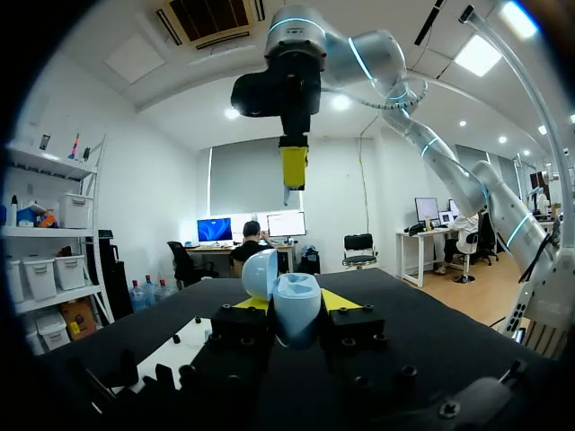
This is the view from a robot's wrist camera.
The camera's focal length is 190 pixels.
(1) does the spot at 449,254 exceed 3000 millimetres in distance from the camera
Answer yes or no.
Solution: No
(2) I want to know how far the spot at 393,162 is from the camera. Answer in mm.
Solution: 2607
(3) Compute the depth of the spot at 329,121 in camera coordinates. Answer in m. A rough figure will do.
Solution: 2.54
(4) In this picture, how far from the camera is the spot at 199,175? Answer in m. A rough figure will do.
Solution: 3.05
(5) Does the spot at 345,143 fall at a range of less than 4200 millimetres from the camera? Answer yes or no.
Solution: Yes
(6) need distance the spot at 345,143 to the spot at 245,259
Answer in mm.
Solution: 2516
